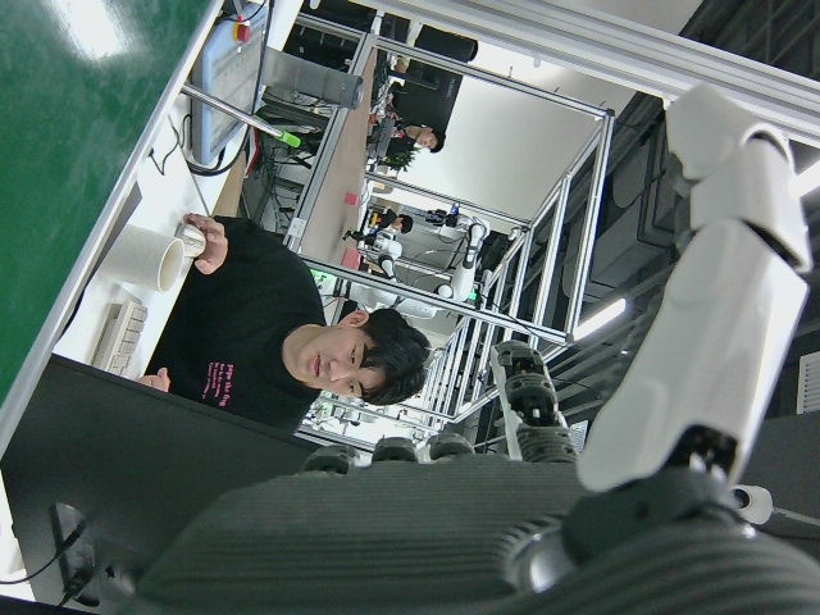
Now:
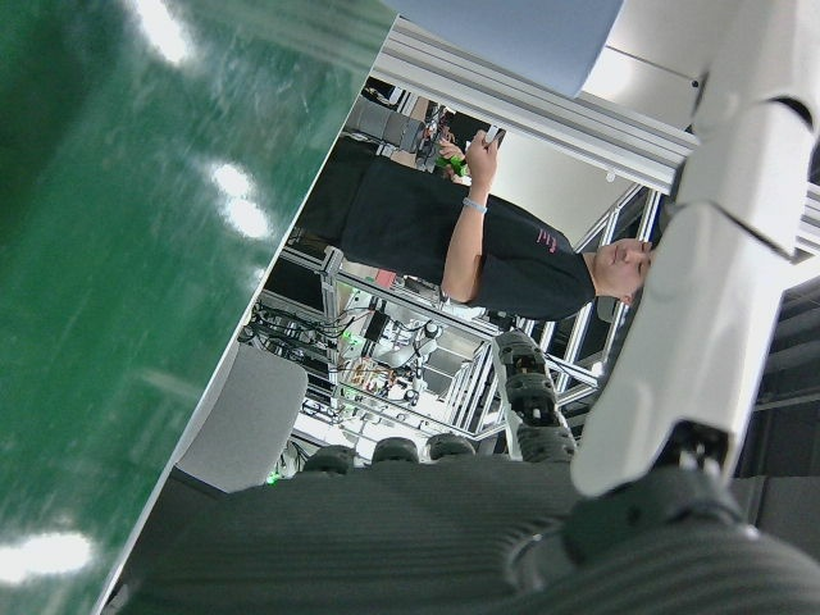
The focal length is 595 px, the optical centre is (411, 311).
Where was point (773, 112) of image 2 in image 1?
moved
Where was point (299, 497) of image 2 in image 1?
on the gripper
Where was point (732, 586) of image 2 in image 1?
on the gripper
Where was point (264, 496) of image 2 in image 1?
on the gripper
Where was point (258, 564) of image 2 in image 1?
on the gripper
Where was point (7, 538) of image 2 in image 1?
out of view
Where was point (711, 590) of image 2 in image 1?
on the gripper
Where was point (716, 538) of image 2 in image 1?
on the gripper
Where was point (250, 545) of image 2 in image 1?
on the gripper
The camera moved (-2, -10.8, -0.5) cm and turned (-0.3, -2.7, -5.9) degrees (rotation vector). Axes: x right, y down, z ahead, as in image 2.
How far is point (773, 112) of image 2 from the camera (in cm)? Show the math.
In image 1: it moved, so can't triangulate
Depth ≈ 7.8 cm
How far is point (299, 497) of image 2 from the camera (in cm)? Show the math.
In image 1: it moves with the camera, so can't triangulate
Depth ≈ 9.2 cm
